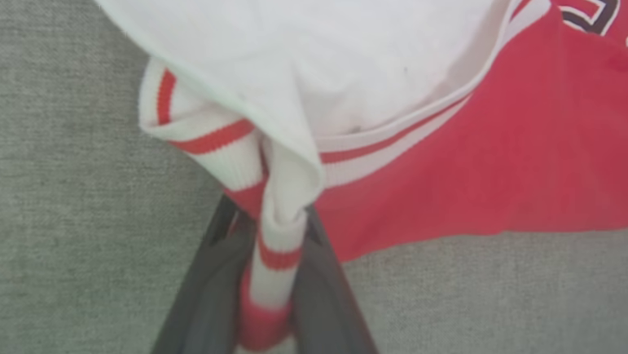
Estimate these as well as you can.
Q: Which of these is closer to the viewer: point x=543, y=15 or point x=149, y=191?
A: Should be point x=149, y=191.
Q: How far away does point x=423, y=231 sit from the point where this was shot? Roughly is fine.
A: It's 16 cm away.
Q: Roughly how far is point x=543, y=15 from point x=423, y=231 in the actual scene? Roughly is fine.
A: I'd say 10 cm.
